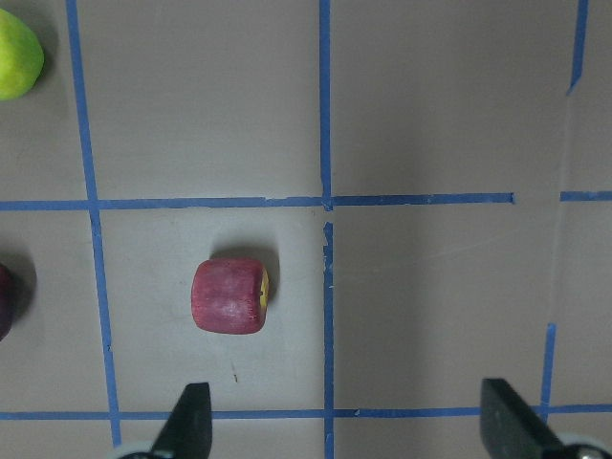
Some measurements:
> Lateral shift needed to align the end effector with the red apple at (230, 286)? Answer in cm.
8.6cm to the left
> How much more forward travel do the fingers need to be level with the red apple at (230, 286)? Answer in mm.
about 248mm
